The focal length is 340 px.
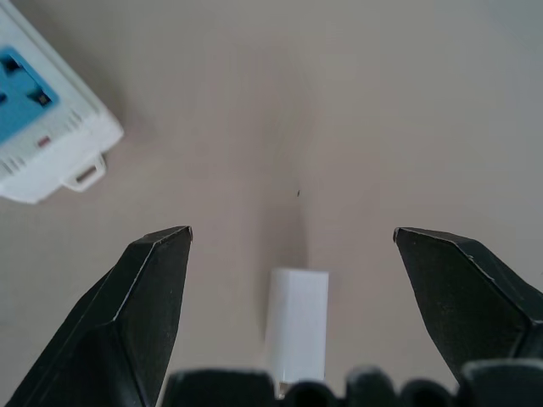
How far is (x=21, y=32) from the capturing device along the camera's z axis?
5.62 inches

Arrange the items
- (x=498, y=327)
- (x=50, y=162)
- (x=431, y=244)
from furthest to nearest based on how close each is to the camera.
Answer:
(x=50, y=162) → (x=431, y=244) → (x=498, y=327)

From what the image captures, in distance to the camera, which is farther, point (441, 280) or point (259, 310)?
point (259, 310)

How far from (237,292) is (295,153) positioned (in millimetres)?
84

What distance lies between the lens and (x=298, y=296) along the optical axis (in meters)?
0.147

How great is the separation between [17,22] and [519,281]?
202mm

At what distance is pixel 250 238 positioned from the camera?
0.584ft

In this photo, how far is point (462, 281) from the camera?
72 mm

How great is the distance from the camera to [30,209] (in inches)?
6.35

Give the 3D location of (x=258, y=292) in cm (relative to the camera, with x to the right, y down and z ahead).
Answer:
(-0.4, 4.7, 17.3)

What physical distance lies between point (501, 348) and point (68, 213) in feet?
0.580

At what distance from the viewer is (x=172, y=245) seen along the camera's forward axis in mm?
86

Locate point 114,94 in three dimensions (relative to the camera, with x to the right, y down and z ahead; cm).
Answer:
(-8.1, -5.7, 17.7)

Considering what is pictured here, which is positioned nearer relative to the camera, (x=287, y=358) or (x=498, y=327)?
(x=498, y=327)

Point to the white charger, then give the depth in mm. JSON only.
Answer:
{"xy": [297, 327], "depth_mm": 144}

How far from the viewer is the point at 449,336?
7.7 cm

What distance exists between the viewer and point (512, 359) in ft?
0.200

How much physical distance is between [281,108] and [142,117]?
0.256 feet
